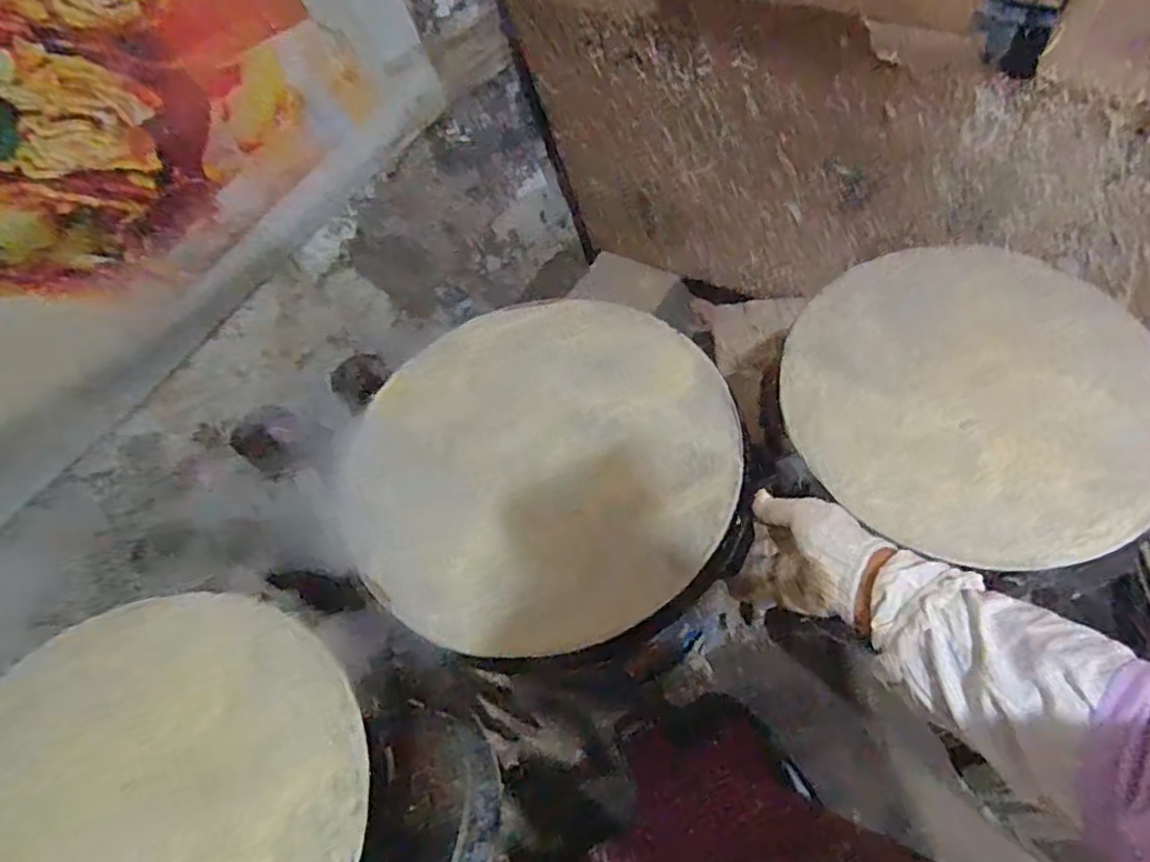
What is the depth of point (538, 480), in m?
0.621
